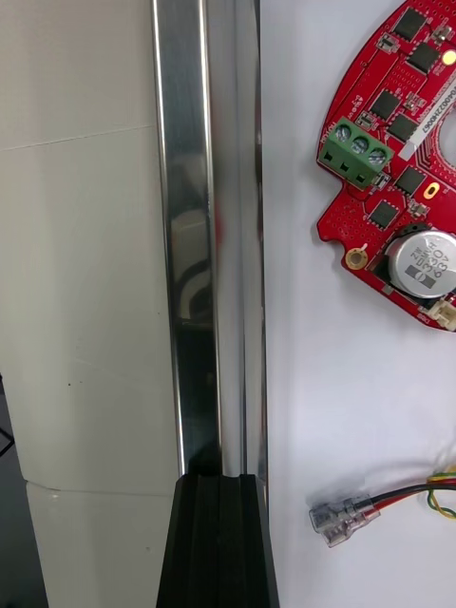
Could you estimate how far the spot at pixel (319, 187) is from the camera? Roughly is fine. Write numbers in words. One hundred three millimetres
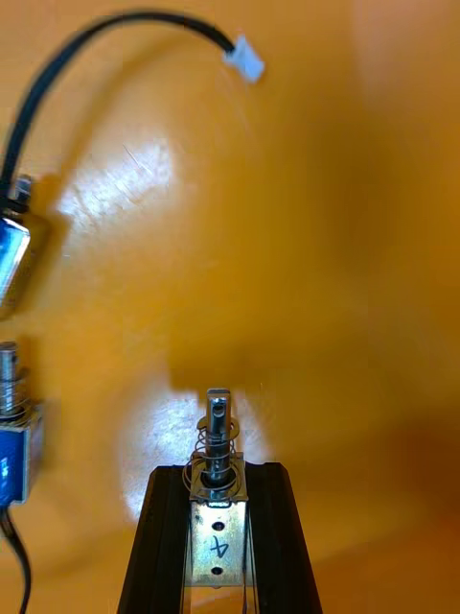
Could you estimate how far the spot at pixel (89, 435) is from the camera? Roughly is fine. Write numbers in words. One hundred twenty-two millimetres
